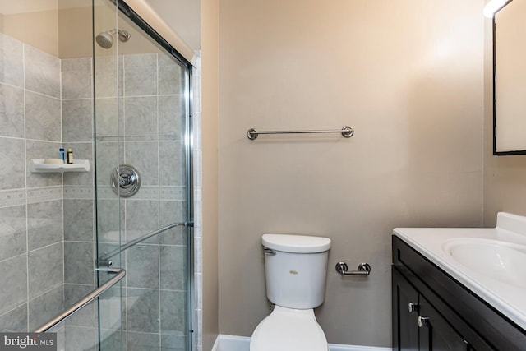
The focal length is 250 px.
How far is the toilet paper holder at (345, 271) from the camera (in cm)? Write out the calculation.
Edges: (335, 268), (371, 269)
Real size ~ 21.5 cm
Apparent size = sqrt((371 - 335)**2 + (269 - 268)**2) = 36 px
Distance from the camera = focal length * real size / apparent size = 250 * 21.5 / 36 = 149.3 cm
